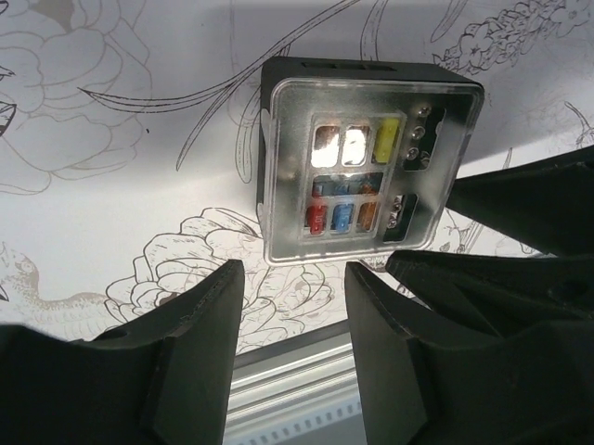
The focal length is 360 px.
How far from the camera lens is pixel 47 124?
14.3 cm

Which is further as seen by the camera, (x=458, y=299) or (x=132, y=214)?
(x=132, y=214)

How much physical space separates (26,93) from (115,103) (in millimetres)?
30

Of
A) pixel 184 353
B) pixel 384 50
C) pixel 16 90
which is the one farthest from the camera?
pixel 384 50

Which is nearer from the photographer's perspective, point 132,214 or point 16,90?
point 16,90

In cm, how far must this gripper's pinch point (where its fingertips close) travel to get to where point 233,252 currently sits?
6.5

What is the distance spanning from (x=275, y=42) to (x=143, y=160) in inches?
3.03

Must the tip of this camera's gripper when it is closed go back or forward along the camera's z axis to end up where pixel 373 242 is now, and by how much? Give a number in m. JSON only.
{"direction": "forward", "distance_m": 0.028}

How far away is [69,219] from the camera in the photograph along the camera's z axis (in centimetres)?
16.9

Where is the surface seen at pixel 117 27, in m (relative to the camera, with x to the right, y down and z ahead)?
(-0.065, -0.071, 0.131)

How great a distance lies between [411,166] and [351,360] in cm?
20.9

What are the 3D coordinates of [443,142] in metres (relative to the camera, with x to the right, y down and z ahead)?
(0.062, -0.035, 0.155)

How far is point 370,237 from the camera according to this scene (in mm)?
175

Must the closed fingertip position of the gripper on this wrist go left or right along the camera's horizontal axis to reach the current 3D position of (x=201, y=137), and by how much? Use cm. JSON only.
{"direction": "left", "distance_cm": 3.7}

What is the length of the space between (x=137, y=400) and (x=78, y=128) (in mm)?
130

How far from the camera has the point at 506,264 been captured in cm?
12.7

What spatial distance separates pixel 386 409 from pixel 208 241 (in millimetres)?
141

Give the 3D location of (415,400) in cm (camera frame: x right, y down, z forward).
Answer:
(2.0, 3.0, 6.1)

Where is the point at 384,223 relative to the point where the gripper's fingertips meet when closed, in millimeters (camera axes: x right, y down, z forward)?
(48, -18, 23)

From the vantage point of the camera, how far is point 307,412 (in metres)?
0.340

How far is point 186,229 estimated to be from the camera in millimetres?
190

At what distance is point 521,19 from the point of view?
0.556 ft

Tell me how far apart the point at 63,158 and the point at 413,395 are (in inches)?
6.31

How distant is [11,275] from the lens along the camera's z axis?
0.179 meters

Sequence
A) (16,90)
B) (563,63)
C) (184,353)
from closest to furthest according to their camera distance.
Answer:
(184,353) → (16,90) → (563,63)

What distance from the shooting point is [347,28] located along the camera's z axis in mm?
152

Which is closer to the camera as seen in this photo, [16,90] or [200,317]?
[200,317]
